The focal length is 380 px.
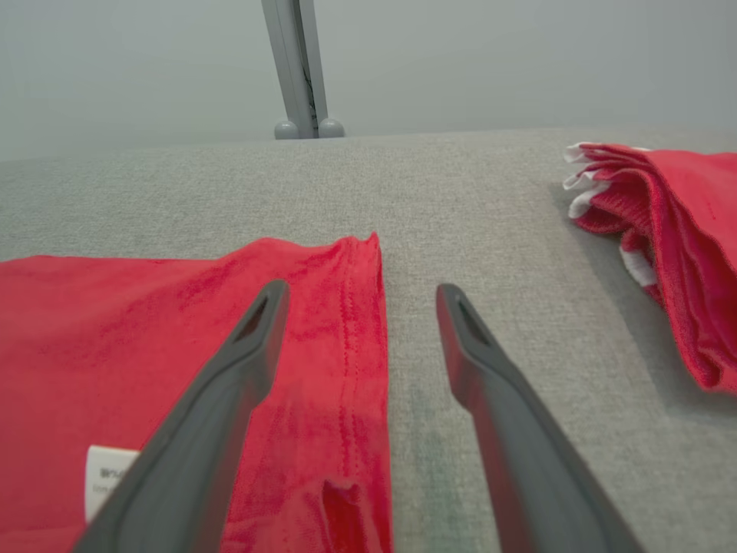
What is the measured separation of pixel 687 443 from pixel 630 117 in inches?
22.70

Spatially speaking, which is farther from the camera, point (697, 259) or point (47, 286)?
point (47, 286)

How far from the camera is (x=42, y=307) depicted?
6.84 inches

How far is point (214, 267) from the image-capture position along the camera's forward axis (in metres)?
0.179

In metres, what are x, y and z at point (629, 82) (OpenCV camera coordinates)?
(0.364, -0.270, 0.507)

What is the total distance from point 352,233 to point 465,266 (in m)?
0.064

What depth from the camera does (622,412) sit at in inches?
5.41

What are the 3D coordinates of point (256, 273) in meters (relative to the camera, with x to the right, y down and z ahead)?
(-0.053, -0.002, 0.176)

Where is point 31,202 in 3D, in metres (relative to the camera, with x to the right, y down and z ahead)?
(-0.243, -0.053, 0.261)

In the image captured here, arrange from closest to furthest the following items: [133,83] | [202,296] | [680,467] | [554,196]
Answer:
[680,467] < [202,296] < [554,196] < [133,83]

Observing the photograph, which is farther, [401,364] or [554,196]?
[554,196]

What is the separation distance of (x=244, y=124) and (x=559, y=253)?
53.5 cm

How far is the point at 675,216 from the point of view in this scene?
0.138 meters

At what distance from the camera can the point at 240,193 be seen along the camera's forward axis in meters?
0.246

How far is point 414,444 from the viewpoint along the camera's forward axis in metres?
0.133

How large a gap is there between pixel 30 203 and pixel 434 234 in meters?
0.285

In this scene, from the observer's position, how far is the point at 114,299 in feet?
0.560

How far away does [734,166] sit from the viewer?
18.0cm

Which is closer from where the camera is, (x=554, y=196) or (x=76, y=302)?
(x=76, y=302)

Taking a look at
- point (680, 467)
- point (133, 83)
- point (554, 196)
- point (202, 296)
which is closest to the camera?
point (680, 467)

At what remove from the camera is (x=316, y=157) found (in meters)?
0.281

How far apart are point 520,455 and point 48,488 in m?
0.149

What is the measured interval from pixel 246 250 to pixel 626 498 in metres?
0.178
